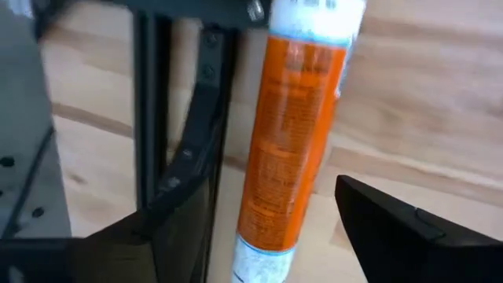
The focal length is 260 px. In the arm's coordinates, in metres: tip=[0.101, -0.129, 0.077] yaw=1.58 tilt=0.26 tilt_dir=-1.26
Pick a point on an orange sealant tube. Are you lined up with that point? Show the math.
Orange sealant tube: pixel (315, 24)
Where the gripper would land: (289, 145)
Error right in the picture ~ 0.010 m
Error up in the picture ~ 0.064 m
Picture right, in the arm's axes = (cos(yaw), sin(yaw)) = (cos(1.58), sin(1.58)) = (-0.009, 1.000)
Picture up, in the arm's axes = (-sin(yaw), cos(yaw)) = (-1.000, -0.009)
Move = error right * picture right + error up * picture up = 0.010 * (-0.009, 1.000) + 0.064 * (-1.000, -0.009) = (-0.064, 0.009) m
Goal = tip + move = (0.101, -0.129) + (-0.064, 0.009) = (0.037, -0.120) m
Distance to move = sqrt((-0.064)**2 + 0.009**2) = 0.065 m
Lined up (within 0.02 m)? 0.065 >= 0.02, so no
